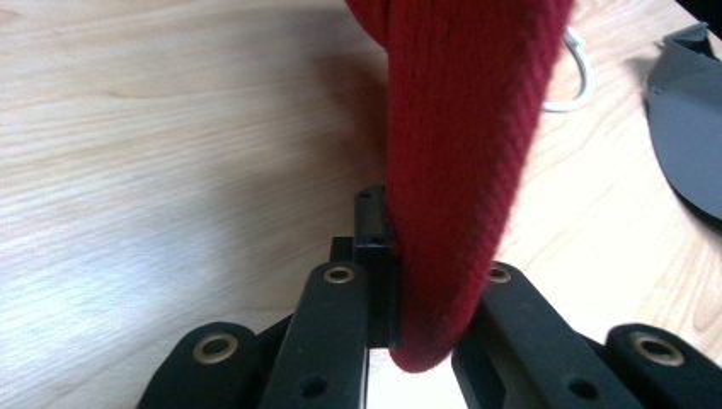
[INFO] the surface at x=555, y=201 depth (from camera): 20.1 centimetres
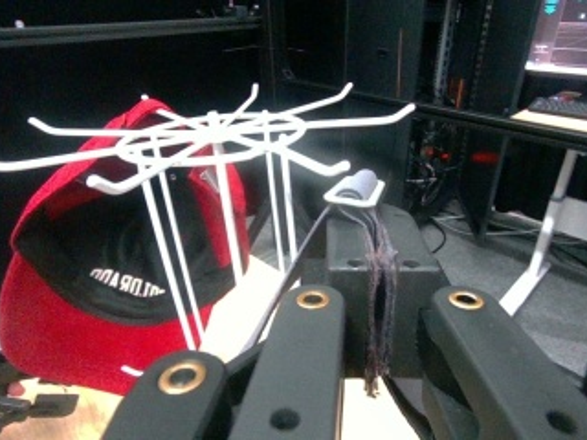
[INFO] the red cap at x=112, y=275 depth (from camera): 40.7 centimetres
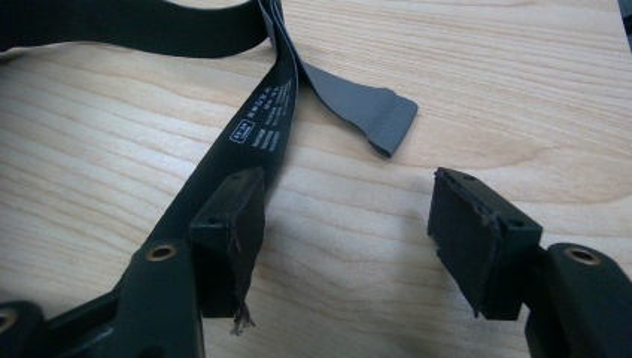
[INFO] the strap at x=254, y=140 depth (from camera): 12.4 centimetres
